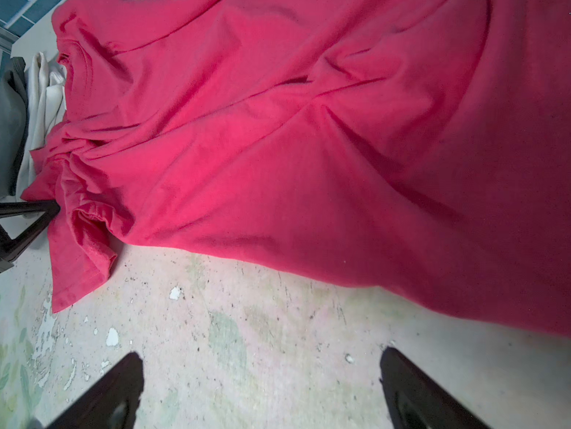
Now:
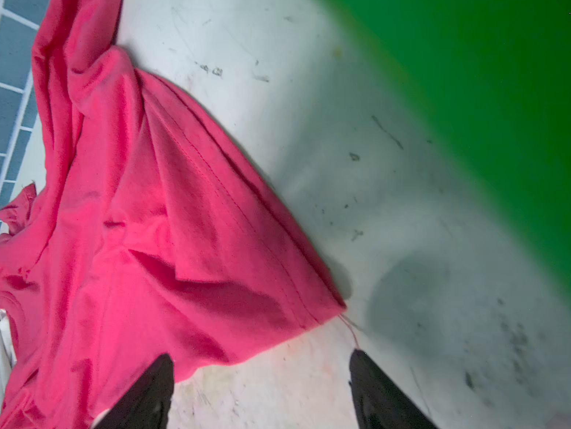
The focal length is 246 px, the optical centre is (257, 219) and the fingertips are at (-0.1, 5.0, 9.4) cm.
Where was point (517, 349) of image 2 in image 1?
out of view
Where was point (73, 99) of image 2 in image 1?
out of view
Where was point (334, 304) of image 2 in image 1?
out of view
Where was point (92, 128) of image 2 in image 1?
out of view
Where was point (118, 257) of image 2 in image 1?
[301, 109]
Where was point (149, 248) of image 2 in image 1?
[363, 125]
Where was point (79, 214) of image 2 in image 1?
[251, 26]
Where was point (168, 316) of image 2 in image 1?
[349, 215]
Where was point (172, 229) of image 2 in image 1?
[442, 130]
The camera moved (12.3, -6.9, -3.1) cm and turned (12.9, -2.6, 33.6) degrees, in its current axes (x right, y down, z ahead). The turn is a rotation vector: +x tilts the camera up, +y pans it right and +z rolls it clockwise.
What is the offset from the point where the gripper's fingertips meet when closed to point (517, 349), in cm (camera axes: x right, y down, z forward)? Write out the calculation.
Same point in image 1: out of view, so can't triangulate
Depth ≈ 8.2 cm
Right of the camera ≈ 8.7 cm
Down from the camera ≈ 4.0 cm
From the fingertips = (right, down, depth) − fingertips = (8.7, 4.0, 8.2) − (-0.1, 5.0, 9.4) = (8.8, -1.0, -1.2) cm
Between the fingers? no
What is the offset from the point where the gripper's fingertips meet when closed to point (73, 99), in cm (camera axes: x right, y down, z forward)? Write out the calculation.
Same point in image 1: out of view, so can't triangulate
Depth ≈ 21.3 cm
Right of the camera ≈ -15.9 cm
Down from the camera ≈ -9.7 cm
From the fingertips = (right, down, depth) − fingertips = (-15.9, -9.7, 21.3) − (-0.1, 5.0, 9.4) = (-15.8, -14.7, 11.9) cm
Between the fingers? no
